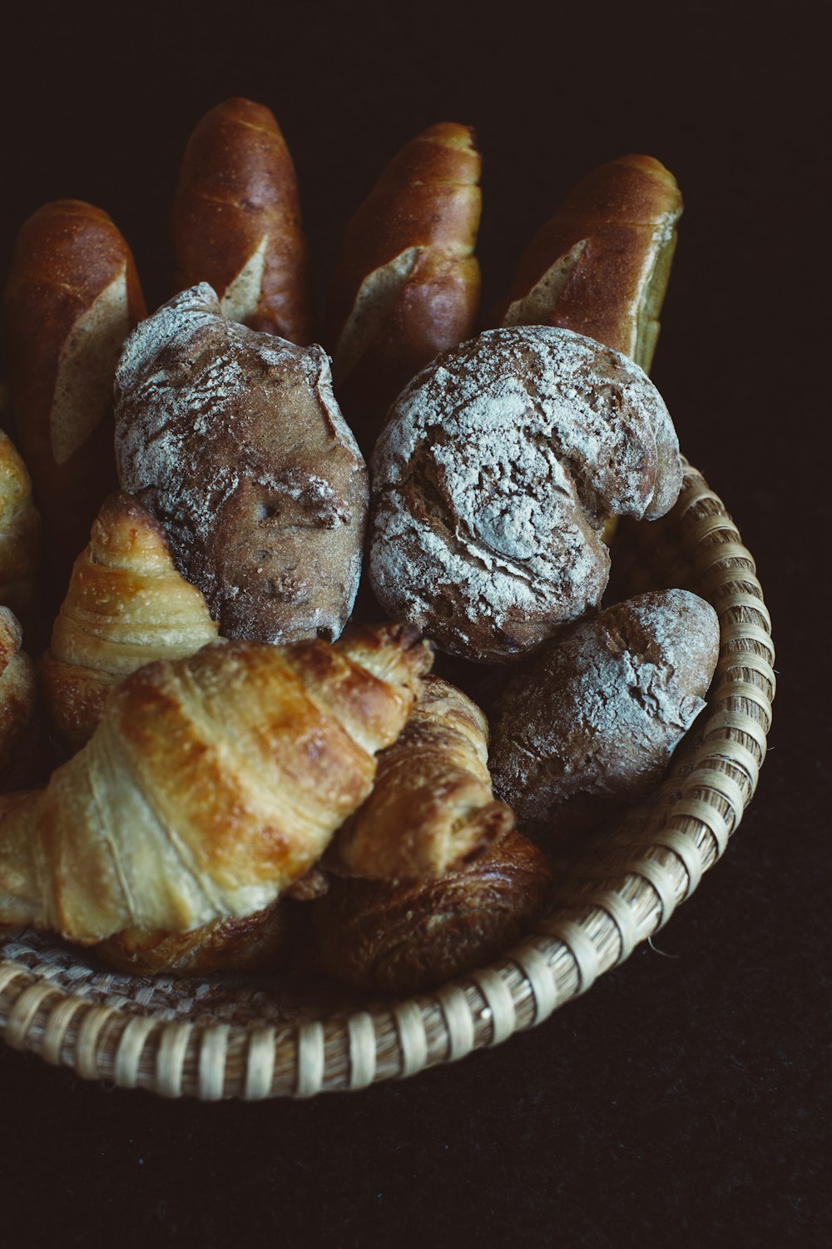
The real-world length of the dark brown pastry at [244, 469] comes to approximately 10.1 centimetres.
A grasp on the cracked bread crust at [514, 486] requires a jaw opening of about 9.3 centimetres.
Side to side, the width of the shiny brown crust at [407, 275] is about 4.5 centimetres.
